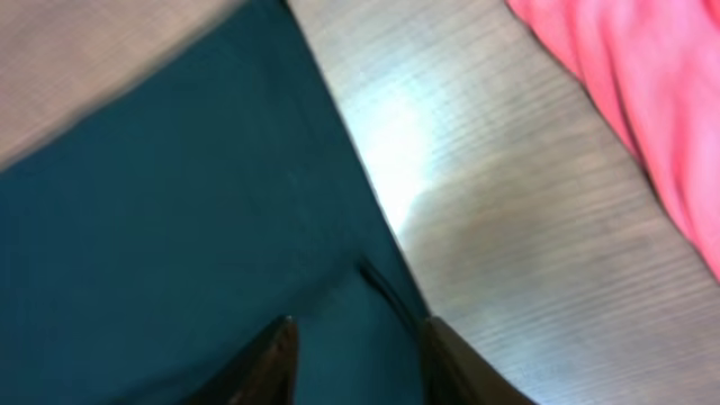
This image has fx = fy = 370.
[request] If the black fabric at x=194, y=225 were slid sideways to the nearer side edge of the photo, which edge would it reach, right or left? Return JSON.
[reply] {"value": "left"}
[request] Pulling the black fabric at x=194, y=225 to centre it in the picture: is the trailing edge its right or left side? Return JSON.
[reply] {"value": "left"}
